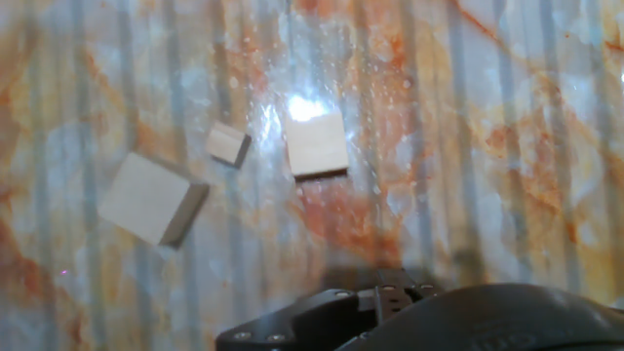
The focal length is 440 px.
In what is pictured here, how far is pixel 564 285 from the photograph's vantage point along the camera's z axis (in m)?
0.422

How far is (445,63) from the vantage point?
42.7 cm

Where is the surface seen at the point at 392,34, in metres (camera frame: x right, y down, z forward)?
(0.072, -0.138, 0.427)

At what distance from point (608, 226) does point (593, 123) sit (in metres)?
0.100

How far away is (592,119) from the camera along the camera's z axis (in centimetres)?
42.7

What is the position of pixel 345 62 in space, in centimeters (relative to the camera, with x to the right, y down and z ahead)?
(2.6, -11.1, 42.7)

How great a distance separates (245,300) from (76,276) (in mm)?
162

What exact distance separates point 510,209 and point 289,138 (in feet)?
0.732

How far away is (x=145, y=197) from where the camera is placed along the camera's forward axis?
1.187ft

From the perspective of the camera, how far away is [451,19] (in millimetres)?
428

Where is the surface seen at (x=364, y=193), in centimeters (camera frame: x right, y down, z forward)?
(4.4, 1.6, 42.4)

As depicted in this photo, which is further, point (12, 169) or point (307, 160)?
point (12, 169)

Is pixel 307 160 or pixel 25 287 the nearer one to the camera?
pixel 307 160

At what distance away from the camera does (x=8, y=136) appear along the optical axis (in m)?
0.425

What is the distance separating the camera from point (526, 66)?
0.427 meters

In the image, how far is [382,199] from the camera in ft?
1.389

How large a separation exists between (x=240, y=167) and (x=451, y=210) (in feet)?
0.680

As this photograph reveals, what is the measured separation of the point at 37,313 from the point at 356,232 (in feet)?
1.028

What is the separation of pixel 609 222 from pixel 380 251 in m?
0.221

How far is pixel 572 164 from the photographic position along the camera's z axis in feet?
1.395

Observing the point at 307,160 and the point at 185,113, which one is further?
the point at 185,113
